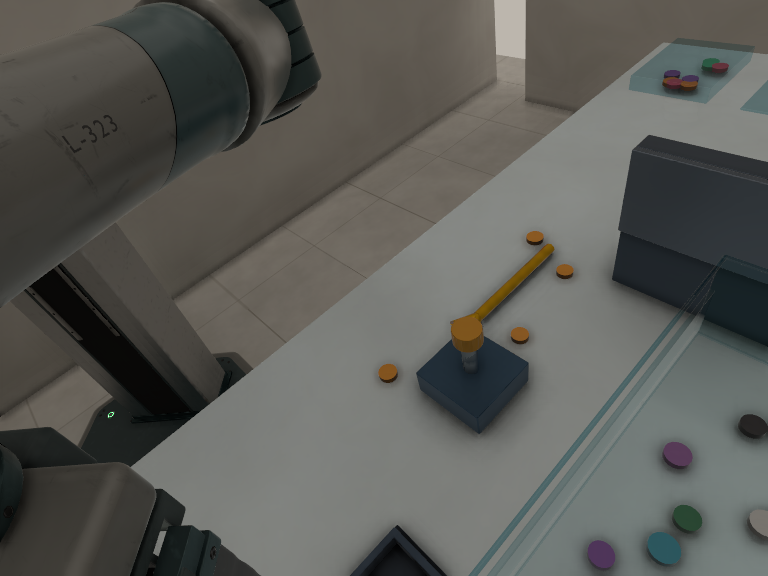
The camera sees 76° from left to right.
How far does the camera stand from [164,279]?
1.997m

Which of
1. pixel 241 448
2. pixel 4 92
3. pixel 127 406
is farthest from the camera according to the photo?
pixel 127 406

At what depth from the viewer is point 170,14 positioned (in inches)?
9.33

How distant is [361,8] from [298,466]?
2.038 m

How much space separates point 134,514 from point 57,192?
117mm

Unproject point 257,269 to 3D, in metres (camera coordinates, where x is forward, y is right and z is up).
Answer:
(2.094, -0.539, 0.079)

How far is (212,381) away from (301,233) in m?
1.055

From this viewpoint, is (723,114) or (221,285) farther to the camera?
(221,285)

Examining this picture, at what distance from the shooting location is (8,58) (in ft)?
0.587

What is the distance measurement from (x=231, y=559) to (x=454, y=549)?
1.176ft

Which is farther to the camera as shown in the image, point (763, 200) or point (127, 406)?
point (127, 406)

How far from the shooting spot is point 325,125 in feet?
7.258

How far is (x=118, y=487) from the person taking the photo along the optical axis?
0.173 metres

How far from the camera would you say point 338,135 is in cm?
228.5

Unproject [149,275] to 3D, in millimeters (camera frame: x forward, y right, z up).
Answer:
(1073, -512, 27)

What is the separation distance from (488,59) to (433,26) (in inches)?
20.22

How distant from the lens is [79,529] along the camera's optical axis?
0.529 feet

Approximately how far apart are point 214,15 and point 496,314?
557 mm

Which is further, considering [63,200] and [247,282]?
[247,282]

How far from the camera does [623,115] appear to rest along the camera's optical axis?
3.344 ft

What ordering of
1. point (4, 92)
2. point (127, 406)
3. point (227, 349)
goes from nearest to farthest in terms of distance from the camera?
point (4, 92) < point (127, 406) < point (227, 349)

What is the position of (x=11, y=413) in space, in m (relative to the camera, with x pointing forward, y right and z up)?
(1.788, -1.354, -0.456)

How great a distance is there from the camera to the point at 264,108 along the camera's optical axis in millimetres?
283
